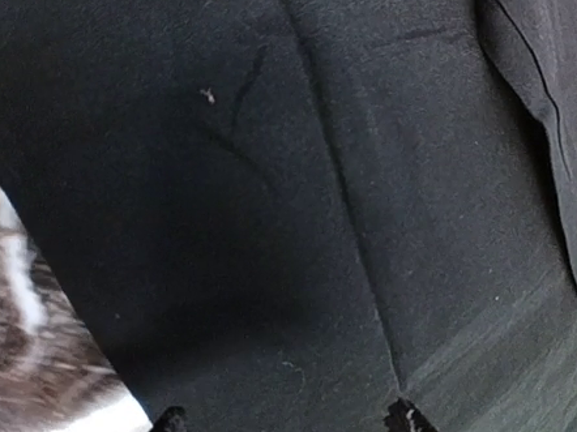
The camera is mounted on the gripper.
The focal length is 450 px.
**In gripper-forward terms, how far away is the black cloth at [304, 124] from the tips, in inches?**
2.5 in

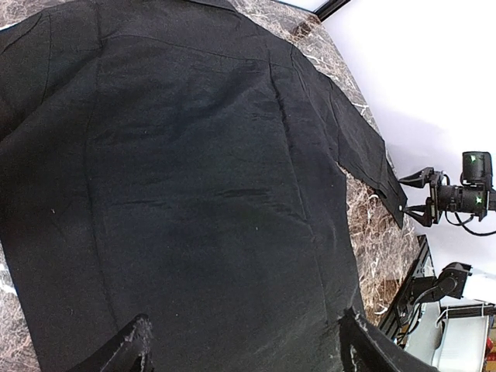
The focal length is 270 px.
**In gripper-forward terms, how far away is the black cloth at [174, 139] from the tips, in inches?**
8.2 in

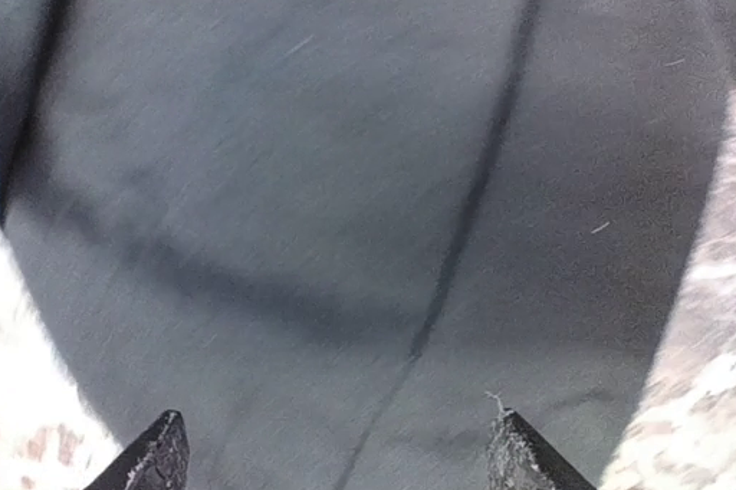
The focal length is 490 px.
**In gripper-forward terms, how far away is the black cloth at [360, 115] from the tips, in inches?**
4.9 in

